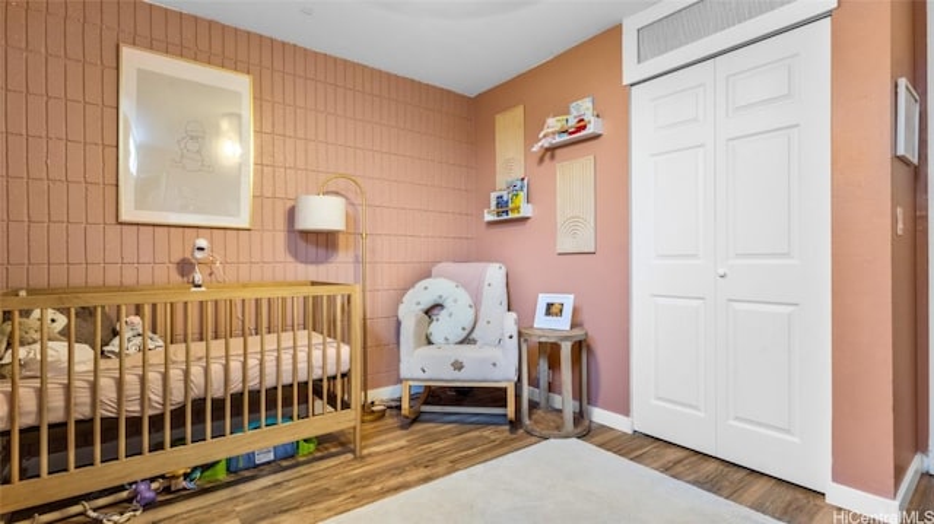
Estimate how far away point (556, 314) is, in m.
2.78
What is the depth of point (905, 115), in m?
1.73
